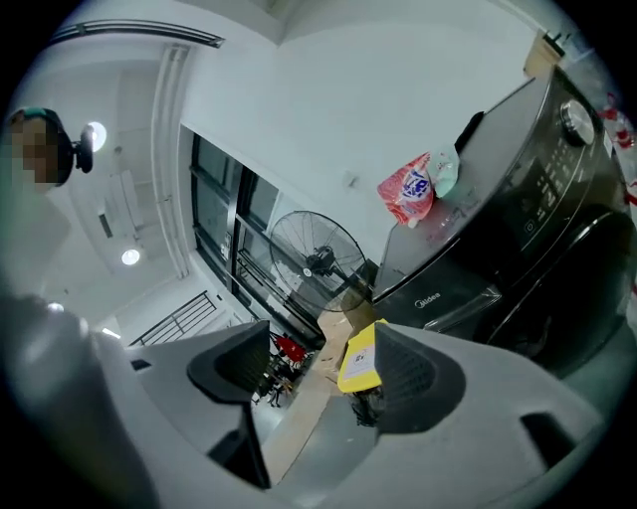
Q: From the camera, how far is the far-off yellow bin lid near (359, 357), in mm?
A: 636
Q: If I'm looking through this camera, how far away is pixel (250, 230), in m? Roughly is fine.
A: 2.13
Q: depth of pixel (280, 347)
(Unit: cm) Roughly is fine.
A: 254
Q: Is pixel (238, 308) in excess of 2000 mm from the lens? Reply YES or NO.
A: YES.
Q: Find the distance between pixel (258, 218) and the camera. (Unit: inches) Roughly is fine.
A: 86
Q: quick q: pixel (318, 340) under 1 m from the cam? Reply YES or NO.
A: NO.
